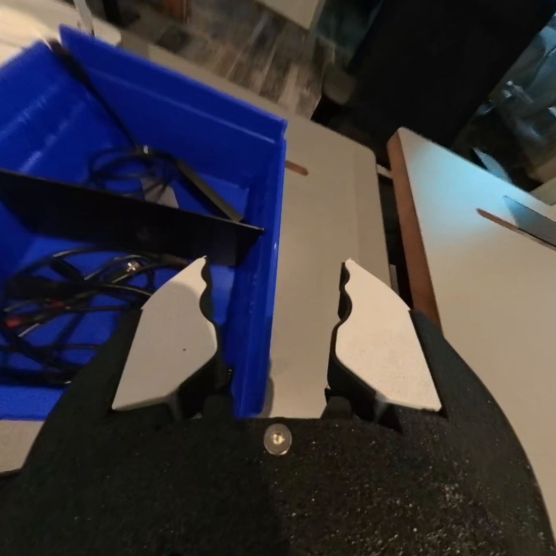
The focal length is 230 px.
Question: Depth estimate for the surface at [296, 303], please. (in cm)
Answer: The camera is 28 cm from the surface at [296, 303].

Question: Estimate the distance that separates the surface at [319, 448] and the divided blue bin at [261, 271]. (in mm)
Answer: Just about 141 mm.

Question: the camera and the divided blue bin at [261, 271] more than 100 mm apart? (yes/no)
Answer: yes

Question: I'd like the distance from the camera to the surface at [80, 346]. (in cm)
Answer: Close to 18 cm.

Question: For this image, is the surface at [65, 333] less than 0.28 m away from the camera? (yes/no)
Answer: yes

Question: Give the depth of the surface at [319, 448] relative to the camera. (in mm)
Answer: About 47 mm from the camera.

